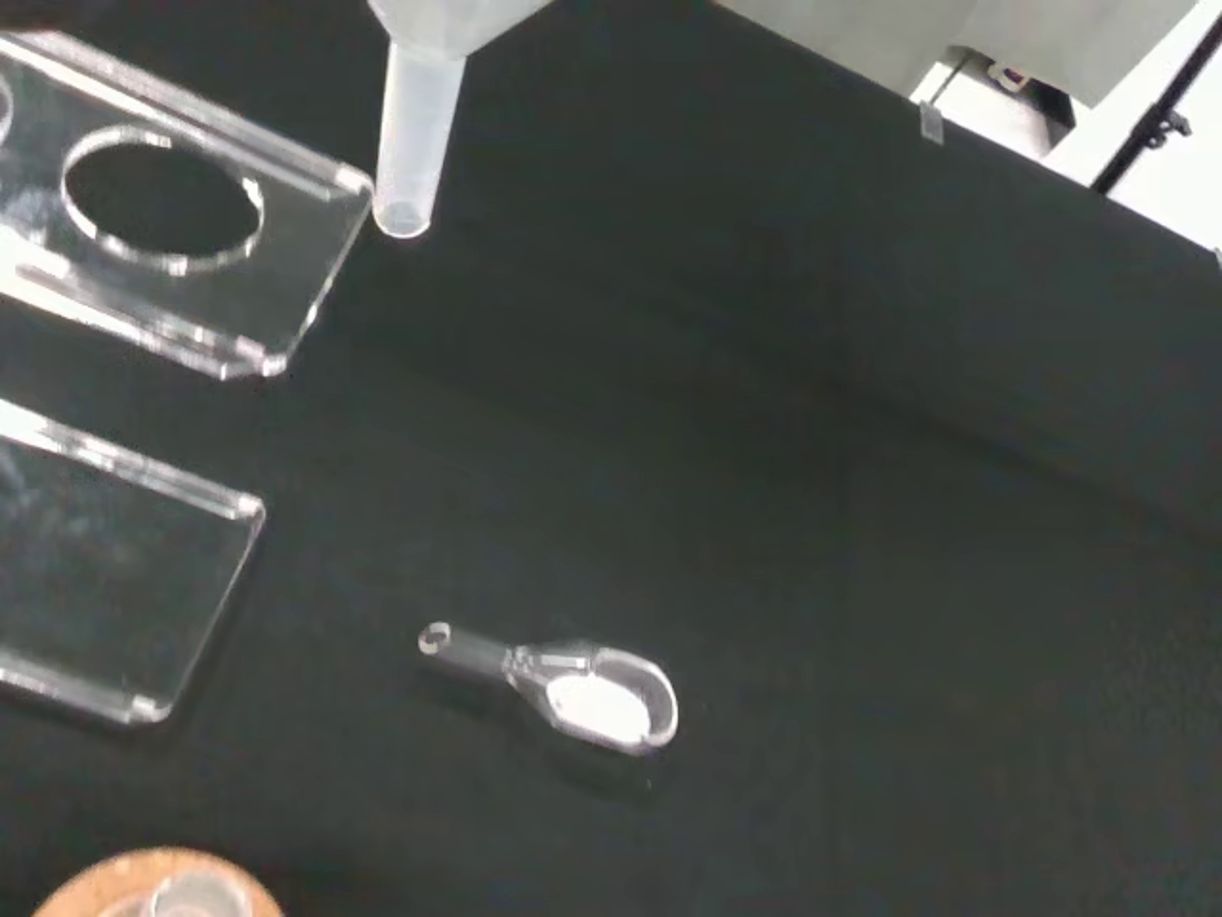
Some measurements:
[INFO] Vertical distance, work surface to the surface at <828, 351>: 0 mm.
